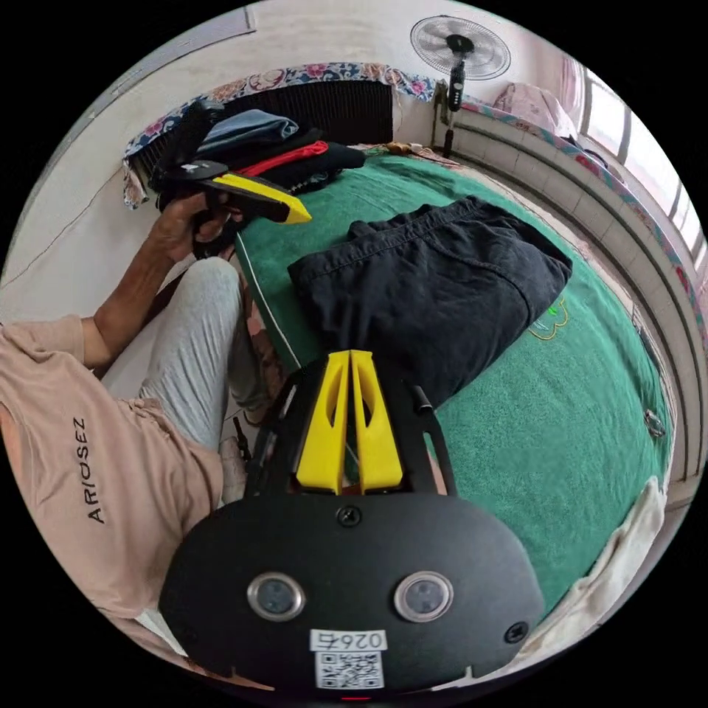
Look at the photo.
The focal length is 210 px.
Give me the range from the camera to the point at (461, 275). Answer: 32.8 centimeters
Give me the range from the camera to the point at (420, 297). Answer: 31.7 centimeters
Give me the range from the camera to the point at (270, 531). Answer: 4.0 centimeters
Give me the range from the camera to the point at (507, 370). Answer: 26.6 centimeters
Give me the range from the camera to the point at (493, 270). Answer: 30.2 centimeters
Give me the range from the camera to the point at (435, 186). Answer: 53.0 centimeters
